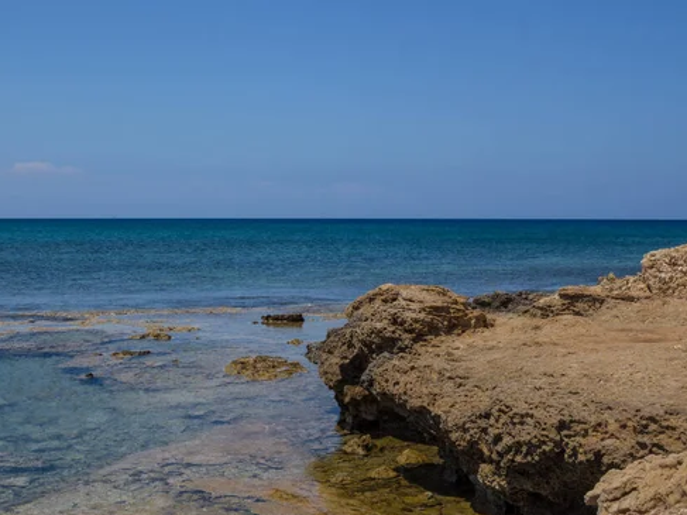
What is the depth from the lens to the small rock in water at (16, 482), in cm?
1141.4
